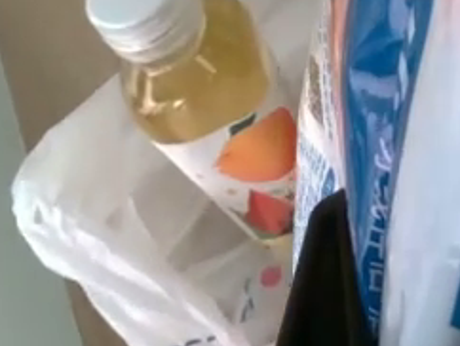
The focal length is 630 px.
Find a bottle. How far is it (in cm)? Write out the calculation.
Position in the image: (208, 103)
Opposite edges: (143, 129), (272, 61)
Apparent size = √((272 - 143)² + (129 - 61)²) = 146 px
True size ≈ 6.1 cm
Depth = focal length × true size / apparent size = 630 × 6.1 / 146 = 26.3 cm
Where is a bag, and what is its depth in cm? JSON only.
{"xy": [124, 229], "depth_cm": 28.8}
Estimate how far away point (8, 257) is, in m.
1.459
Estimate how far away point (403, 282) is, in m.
0.069
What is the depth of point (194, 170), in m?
0.286
